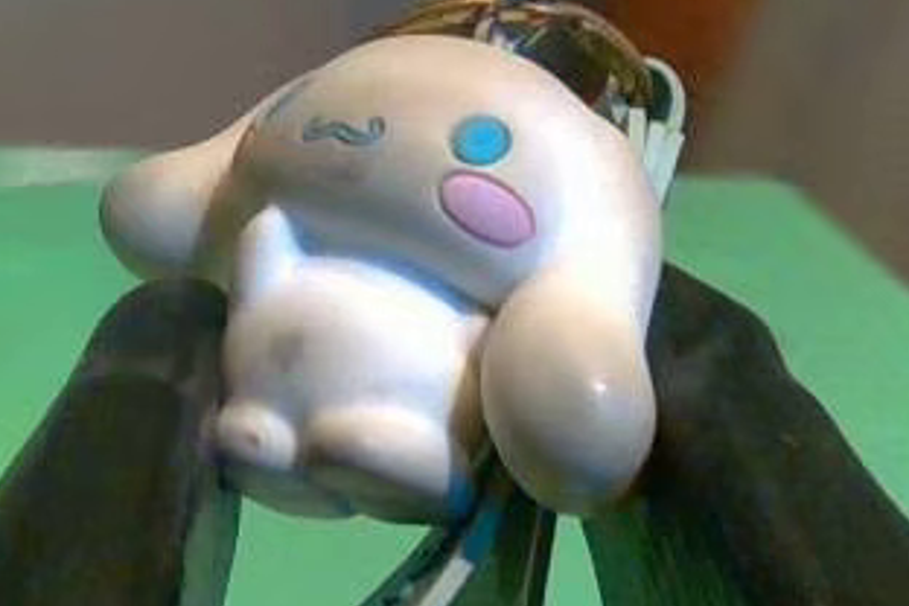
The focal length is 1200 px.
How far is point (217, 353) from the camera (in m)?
0.087
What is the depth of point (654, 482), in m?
0.079
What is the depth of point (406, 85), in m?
0.095
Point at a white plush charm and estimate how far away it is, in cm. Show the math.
Location: (423, 225)
Edge pixels: (226, 403), (651, 190)
Apparent span = sqrt((651 - 226)^2 + (403 - 190)^2) = 475 px
Actual span: about 3.7 cm
Depth = focal length * actual span / apparent span = 1200 * 3.7 / 475 = 9.3 cm
